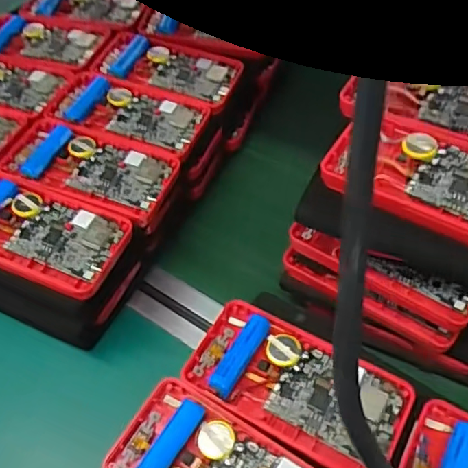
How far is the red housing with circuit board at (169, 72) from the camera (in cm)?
46.2
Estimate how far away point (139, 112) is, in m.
0.42
